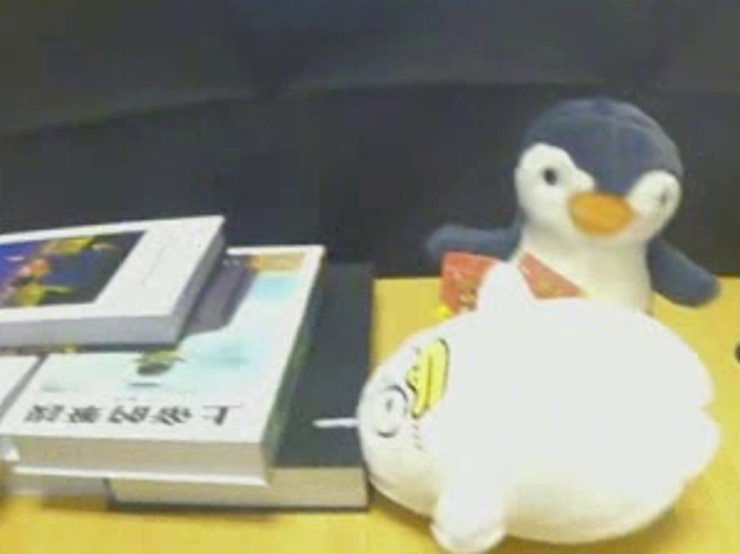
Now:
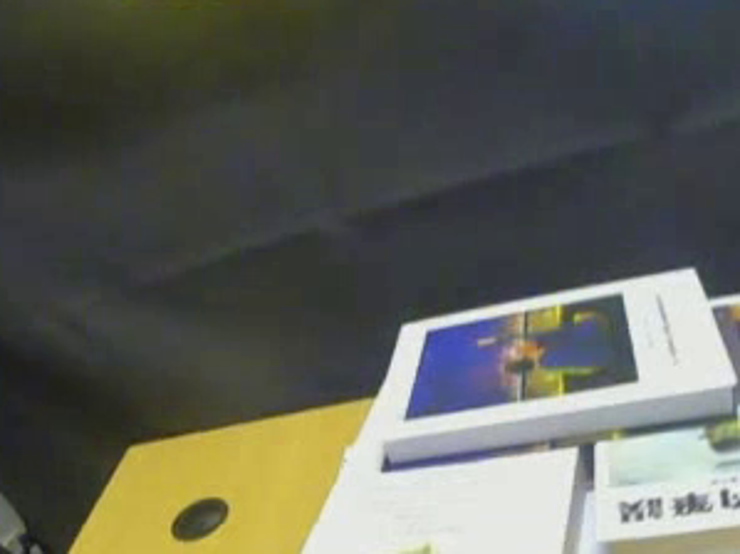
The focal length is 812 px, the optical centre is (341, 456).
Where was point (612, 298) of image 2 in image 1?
[136, 233]
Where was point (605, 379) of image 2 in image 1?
[72, 297]
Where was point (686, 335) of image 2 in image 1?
[165, 269]
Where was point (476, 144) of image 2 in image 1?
[93, 87]
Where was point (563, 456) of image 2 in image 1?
[22, 362]
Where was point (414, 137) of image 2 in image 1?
[41, 75]
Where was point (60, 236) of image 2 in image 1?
out of view
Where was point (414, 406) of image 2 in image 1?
out of view
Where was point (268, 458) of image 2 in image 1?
out of view
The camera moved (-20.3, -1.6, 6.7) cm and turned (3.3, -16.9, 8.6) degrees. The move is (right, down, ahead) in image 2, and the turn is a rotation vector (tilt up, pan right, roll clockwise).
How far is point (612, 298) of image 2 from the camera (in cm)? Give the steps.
Same point in image 1: (136, 233)
Lens distortion: too large to triangulate
Depth ≈ 58.2 cm
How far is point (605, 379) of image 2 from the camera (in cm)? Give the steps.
Same point in image 1: (72, 297)
Lens distortion: too large to triangulate
Depth ≈ 49.7 cm
